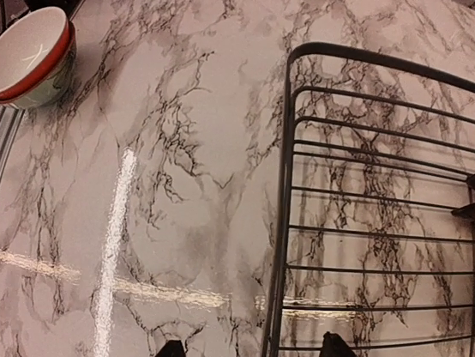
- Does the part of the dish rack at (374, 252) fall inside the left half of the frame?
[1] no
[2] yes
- 1
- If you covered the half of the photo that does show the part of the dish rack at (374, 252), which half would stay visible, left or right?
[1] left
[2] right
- 1
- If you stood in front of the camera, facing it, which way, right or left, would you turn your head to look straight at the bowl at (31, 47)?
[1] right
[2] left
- 1
